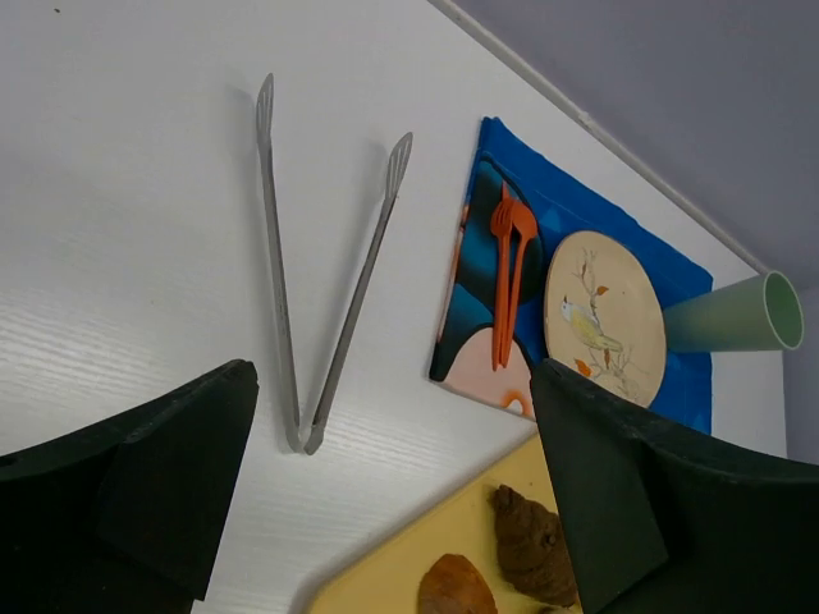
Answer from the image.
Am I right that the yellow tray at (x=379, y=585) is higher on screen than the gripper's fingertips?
no

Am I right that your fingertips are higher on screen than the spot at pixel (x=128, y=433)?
yes

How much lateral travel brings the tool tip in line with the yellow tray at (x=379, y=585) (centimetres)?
left 1.9

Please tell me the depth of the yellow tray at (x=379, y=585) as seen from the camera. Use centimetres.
36.0

